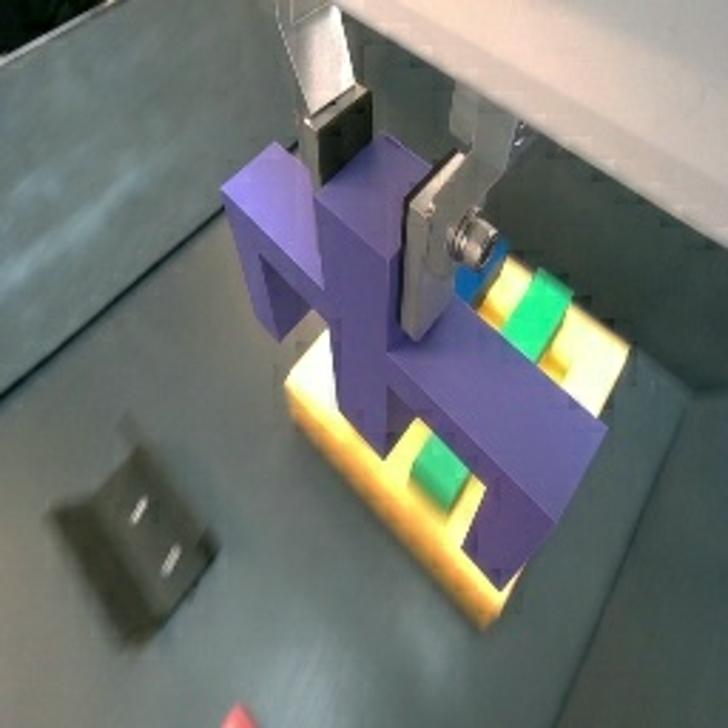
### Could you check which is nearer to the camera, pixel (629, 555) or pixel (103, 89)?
pixel (629, 555)

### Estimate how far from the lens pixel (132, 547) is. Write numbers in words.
thirty-nine centimetres

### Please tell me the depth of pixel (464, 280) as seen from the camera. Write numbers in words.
forty-two centimetres

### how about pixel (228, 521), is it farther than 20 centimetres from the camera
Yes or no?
yes

